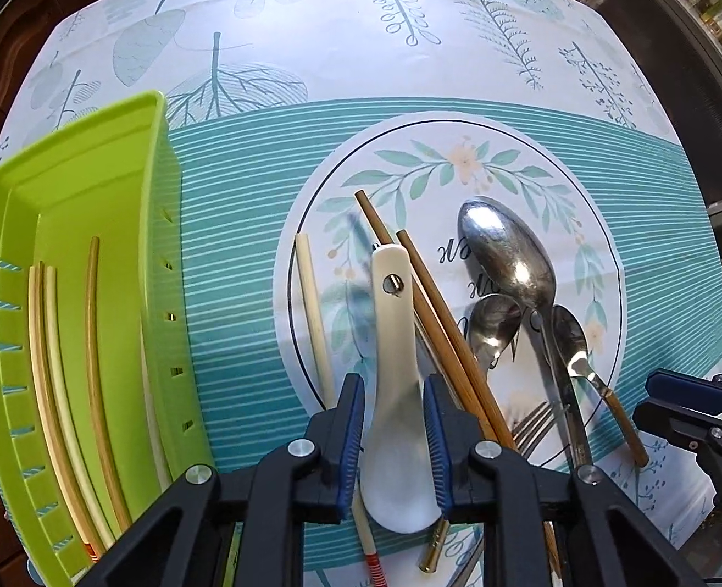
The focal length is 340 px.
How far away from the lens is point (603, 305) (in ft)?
0.534

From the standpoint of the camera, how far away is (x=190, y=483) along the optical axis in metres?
0.064

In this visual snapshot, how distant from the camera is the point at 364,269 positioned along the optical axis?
146 mm

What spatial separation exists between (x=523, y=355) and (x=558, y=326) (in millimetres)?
23

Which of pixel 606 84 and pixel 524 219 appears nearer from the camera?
pixel 524 219

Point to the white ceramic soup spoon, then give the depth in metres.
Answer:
(396, 395), 0.120 metres

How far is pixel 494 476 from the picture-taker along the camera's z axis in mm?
66

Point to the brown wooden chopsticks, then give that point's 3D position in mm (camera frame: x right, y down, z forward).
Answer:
(445, 334), at (34, 16, 131)

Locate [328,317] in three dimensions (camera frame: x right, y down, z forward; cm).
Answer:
(-1.4, 1.0, 14.1)

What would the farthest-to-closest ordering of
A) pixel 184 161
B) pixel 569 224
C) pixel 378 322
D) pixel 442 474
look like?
pixel 569 224, pixel 184 161, pixel 378 322, pixel 442 474

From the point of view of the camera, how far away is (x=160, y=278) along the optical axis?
10.3 centimetres

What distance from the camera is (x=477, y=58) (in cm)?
18.1

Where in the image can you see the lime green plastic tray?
[82, 190]

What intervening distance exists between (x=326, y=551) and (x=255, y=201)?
0.165 metres

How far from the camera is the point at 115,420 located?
11.7 centimetres

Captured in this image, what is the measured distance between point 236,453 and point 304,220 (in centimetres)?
10.6

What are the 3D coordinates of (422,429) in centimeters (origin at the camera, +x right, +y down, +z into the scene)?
(2.3, 5.3, 12.3)

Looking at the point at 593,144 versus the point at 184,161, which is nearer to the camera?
the point at 184,161

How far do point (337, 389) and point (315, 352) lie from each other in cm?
1.8

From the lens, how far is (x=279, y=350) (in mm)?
136
